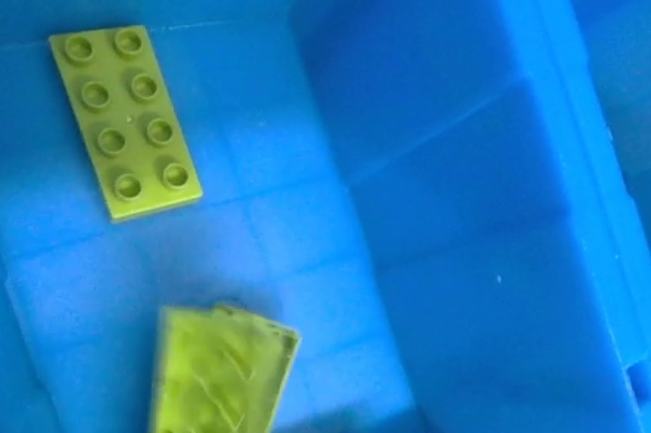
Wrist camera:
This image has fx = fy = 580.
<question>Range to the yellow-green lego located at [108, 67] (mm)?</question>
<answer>191mm</answer>
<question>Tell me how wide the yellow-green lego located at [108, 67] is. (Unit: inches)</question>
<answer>1.2in</answer>
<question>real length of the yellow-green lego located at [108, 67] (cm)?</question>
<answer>6.3cm</answer>
